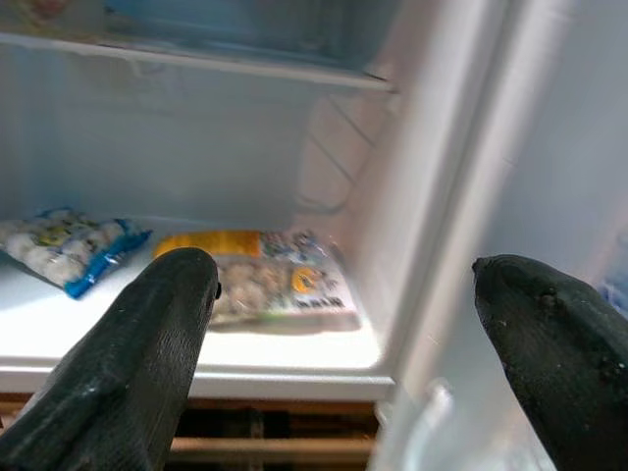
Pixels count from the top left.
Input: How far is the spot at <470, 213> from where the picture was taken? [inches]
Output: 7.8
Input: Let me know the depth of the spot at <475, 68>. [inches]
Output: 7.8
Input: nearer the camera? the spot at <490, 328> or the spot at <476, 122>
Output: spot at <490, 328>
